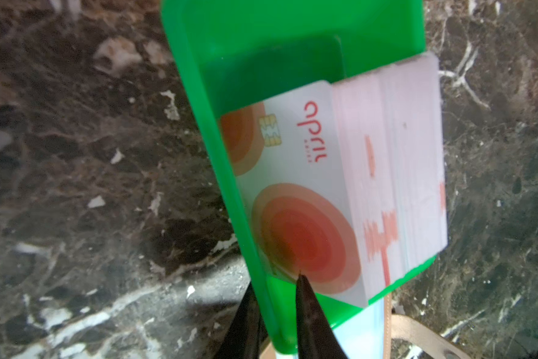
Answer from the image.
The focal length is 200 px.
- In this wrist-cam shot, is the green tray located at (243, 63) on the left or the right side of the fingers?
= left
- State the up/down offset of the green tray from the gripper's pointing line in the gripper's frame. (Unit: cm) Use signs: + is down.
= -8.7
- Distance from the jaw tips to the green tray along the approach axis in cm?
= 5.0
